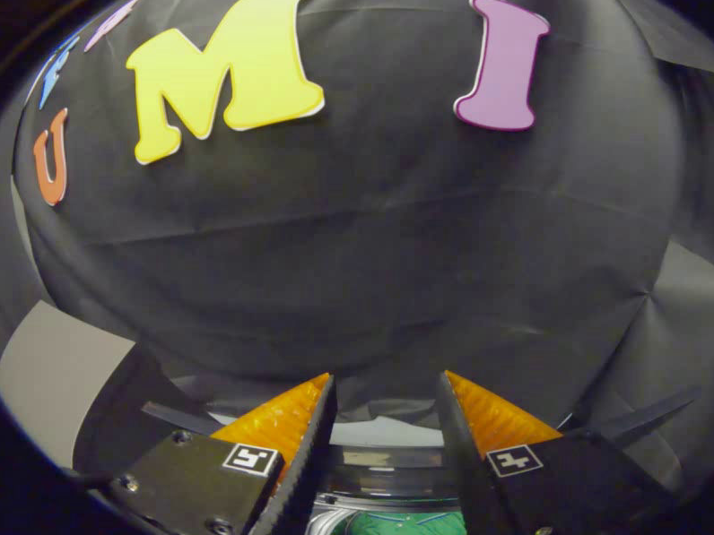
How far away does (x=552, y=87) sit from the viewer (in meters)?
0.264

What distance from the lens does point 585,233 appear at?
39.3 centimetres

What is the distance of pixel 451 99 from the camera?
0.314 meters

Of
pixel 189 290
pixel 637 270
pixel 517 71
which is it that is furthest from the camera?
pixel 189 290

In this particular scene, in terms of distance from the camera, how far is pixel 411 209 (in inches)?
16.61

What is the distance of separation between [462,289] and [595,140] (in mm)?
395

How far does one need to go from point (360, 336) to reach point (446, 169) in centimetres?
40.6

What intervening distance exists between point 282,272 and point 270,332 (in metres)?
0.187

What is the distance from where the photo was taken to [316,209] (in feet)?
1.397

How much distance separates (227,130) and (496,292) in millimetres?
556

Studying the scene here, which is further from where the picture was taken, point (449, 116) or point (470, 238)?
point (470, 238)

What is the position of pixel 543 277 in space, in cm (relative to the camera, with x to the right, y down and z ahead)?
(34.8, 2.2, 46.3)

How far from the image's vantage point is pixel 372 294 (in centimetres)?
52.0

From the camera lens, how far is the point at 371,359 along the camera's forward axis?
2.066ft

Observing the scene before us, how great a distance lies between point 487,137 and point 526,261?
10.18 inches

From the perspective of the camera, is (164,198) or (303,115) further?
(164,198)

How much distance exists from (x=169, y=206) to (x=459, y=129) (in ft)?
1.668

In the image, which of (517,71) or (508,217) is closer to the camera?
(517,71)

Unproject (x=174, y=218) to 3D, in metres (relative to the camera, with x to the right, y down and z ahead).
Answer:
(-0.346, -0.103, 0.454)

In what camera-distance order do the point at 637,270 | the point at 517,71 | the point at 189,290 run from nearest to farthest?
the point at 517,71 → the point at 637,270 → the point at 189,290

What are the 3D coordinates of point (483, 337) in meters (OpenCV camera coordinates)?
(0.264, 0.173, 0.557)

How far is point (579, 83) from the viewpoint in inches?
9.40

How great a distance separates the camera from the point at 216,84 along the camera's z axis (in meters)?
0.285
